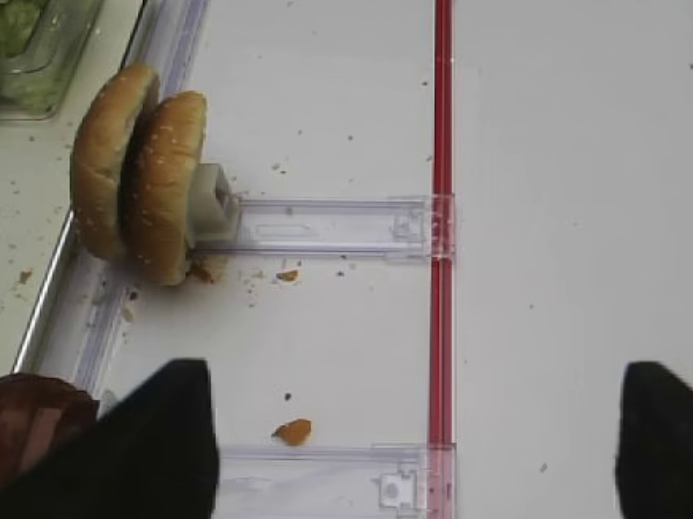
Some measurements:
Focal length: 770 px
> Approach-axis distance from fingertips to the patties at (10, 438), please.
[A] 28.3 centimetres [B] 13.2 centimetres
[B] 13.2 centimetres
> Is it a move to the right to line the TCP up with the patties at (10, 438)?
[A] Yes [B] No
[B] No
